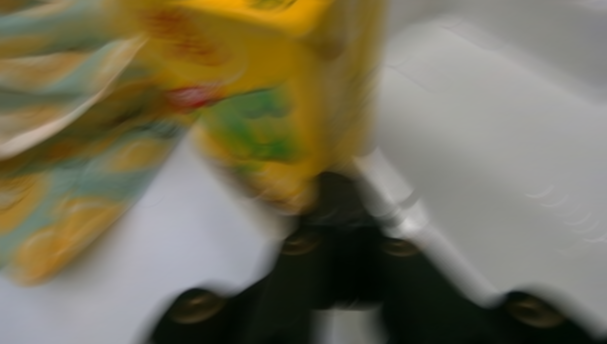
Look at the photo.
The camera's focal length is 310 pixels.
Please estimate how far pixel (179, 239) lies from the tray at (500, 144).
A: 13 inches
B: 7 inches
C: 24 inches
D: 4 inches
B
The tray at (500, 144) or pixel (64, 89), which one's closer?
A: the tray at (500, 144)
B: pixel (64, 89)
B
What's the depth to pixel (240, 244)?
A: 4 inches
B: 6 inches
B
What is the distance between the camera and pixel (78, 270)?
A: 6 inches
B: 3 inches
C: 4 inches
A
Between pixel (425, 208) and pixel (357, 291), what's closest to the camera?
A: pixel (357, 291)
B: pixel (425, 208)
A
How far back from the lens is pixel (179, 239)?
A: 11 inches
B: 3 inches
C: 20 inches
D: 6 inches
D
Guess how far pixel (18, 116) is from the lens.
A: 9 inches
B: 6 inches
B
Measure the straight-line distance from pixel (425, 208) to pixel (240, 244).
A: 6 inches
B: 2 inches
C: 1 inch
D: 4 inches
D
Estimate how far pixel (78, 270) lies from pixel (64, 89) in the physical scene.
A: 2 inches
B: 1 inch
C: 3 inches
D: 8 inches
C
